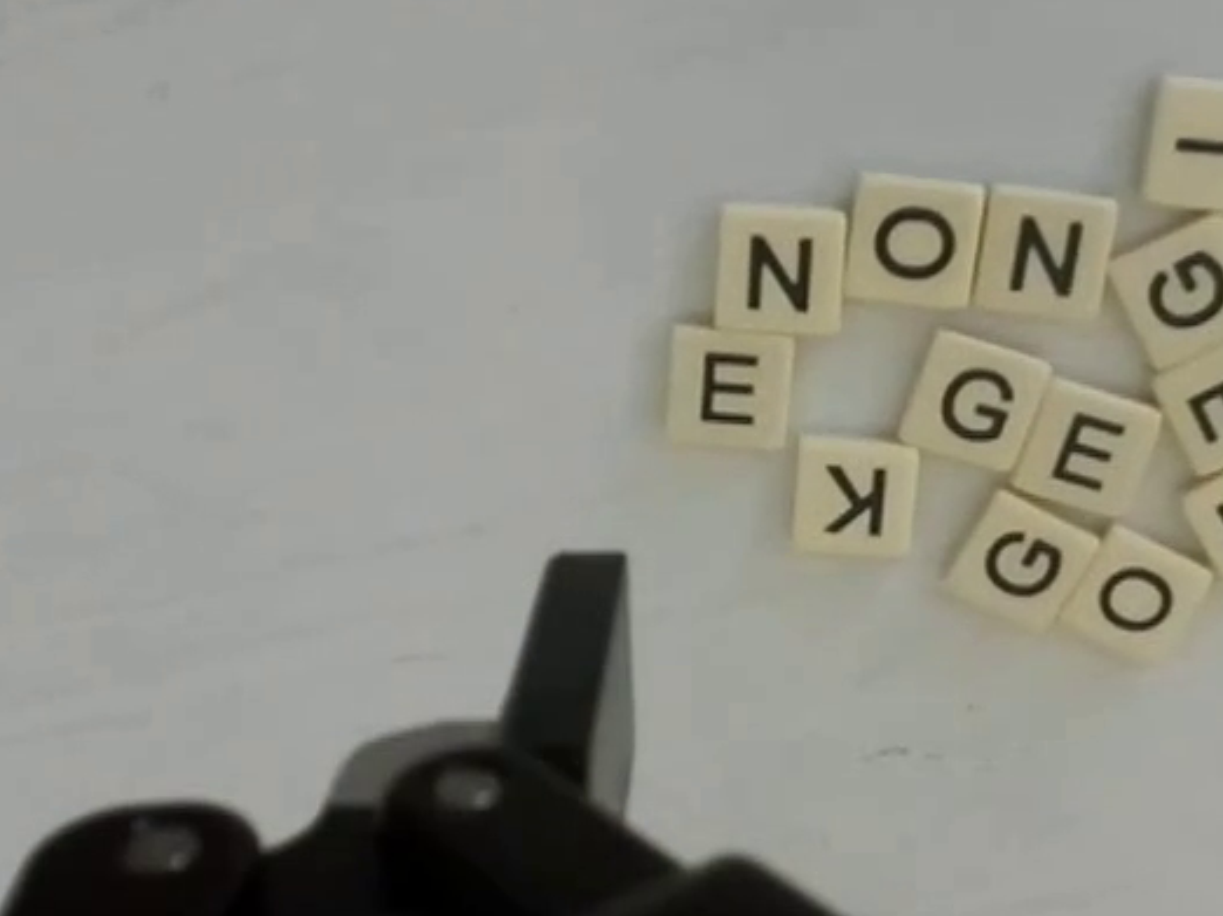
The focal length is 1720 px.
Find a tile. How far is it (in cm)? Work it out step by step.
Location: (978, 399)
Opposite edges: (954, 460), (999, 345)
Size in the image = √((999 − 954)² + (460 − 345)²) = 123 px
True size ≈ 1.9 cm
Distance from the camera = focal length × true size / size in the image = 1720 × 1.9 / 123 = 26.6 cm
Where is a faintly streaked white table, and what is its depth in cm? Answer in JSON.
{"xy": [87, 125], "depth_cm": 25.3}
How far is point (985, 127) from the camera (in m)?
0.25
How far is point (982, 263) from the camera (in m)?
0.25
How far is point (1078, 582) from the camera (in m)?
0.27
